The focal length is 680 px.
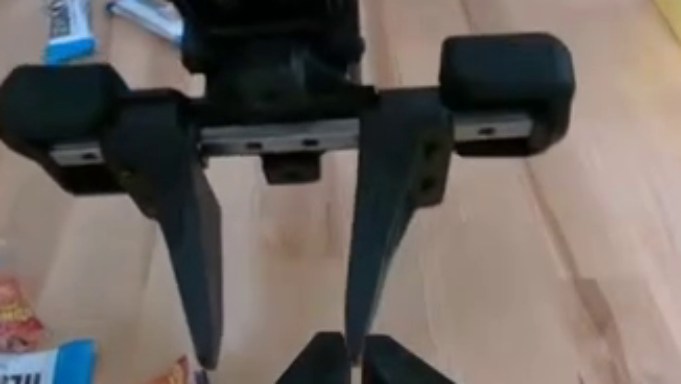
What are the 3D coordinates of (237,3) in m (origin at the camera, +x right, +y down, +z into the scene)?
(-0.030, -0.055, 0.202)

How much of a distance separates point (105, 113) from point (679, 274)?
0.808 feet

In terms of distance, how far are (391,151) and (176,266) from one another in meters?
0.076

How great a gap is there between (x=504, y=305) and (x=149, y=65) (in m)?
0.277

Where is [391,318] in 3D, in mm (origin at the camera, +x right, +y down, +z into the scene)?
(21, 52, 280)

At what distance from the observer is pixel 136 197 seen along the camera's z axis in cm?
23.2

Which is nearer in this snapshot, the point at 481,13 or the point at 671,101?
the point at 671,101

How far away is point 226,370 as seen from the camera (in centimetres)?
25.8

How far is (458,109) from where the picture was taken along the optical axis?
8.78 inches

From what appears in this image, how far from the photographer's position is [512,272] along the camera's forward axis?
0.302 metres

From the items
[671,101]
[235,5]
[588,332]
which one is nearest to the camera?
[235,5]

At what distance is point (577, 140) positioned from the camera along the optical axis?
1.236ft

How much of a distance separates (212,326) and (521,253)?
0.530ft

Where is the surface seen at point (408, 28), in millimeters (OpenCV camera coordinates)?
(45, -110, 477)

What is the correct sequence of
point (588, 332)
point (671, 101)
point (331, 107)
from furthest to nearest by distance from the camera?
1. point (671, 101)
2. point (588, 332)
3. point (331, 107)

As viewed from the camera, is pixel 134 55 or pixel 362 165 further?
pixel 134 55

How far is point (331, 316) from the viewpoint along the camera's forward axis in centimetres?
28.1

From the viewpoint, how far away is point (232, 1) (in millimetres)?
200

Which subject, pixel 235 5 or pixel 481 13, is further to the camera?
pixel 481 13

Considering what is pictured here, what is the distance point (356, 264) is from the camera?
20.8 centimetres

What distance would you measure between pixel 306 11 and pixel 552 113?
8.3 cm

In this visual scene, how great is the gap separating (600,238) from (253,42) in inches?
7.45

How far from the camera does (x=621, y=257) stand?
309 mm
